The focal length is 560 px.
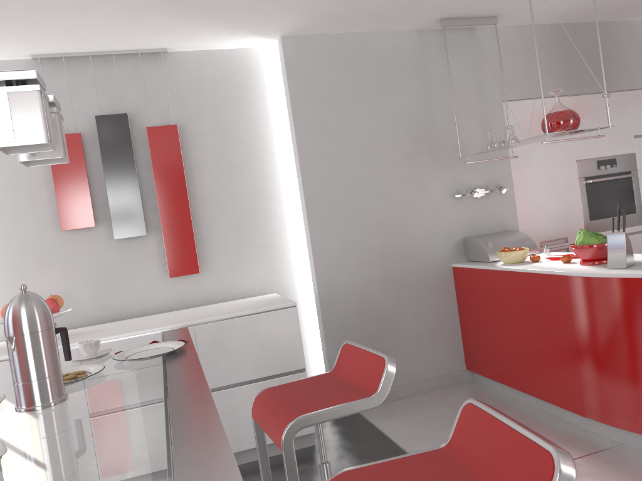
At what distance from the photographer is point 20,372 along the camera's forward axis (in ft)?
4.13

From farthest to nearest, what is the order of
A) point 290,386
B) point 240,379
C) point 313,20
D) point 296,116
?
point 296,116 > point 313,20 > point 240,379 > point 290,386

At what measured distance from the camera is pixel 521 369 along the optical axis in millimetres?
3451

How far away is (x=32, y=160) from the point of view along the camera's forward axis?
1.42 m

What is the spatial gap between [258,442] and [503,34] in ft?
11.7

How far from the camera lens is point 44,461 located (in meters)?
0.93

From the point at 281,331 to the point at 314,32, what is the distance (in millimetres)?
2021

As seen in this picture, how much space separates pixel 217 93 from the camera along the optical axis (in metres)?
3.82

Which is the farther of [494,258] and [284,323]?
[494,258]

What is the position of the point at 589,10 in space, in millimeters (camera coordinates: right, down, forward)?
(2005, -1719, 4149)

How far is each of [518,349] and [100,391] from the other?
9.06 feet

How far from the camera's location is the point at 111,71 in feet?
11.9

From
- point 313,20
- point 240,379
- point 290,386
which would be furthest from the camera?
point 313,20

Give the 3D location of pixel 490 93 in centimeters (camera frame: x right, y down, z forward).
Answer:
(128, -111, 419)

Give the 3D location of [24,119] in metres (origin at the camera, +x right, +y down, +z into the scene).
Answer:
(-0.61, -0.25, 1.14)

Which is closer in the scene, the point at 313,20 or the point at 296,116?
the point at 313,20

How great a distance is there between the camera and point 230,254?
3839 mm

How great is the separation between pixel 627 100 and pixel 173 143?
3622 millimetres

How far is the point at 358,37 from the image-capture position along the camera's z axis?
3.89 meters

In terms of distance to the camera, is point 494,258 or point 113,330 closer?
point 113,330

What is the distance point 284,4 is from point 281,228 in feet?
4.84

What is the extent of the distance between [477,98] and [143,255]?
2657 mm

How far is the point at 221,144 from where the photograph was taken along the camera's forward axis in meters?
3.83
